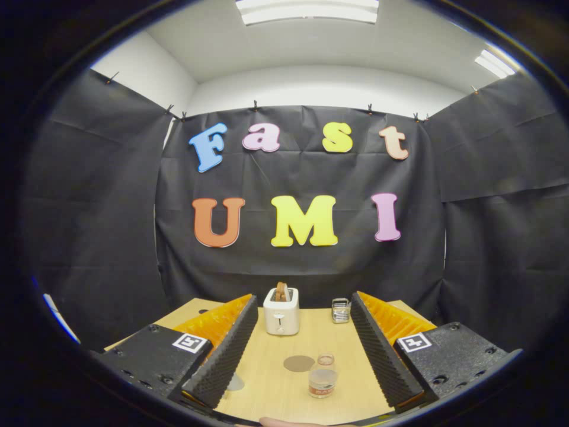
The surface at x=205, y=109 farther than the surface at x=198, y=306 by?
Roughly 49.7cm farther from the camera.

Next, the distance between the surface at x=198, y=306 and the surface at x=266, y=196.
About 77.8cm apart.

What distance separates the surface at x=142, y=169 from the camera?
I'd estimate 95.7cm.

Need depth of the surface at x=266, y=196 from the camera.
The surface at x=266, y=196 sits about 106.4cm away.

